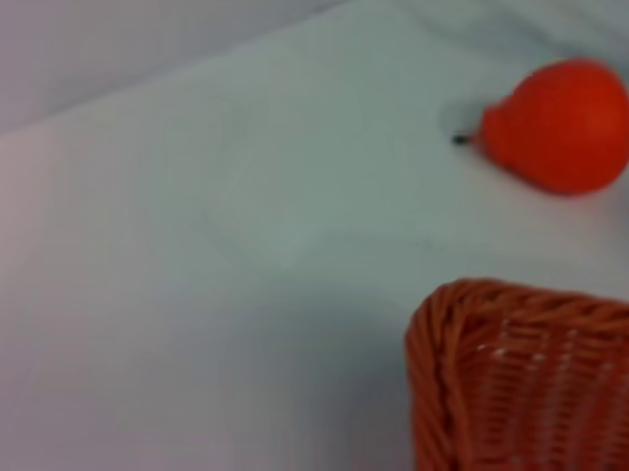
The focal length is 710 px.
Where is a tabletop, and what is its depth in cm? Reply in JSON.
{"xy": [205, 237], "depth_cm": 37.0}
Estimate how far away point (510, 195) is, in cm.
45.7
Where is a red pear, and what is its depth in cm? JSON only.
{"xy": [562, 126], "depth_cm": 43.0}
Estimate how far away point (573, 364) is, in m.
0.301
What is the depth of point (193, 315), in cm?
33.4
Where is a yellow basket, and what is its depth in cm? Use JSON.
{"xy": [556, 389], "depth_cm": 30.7}
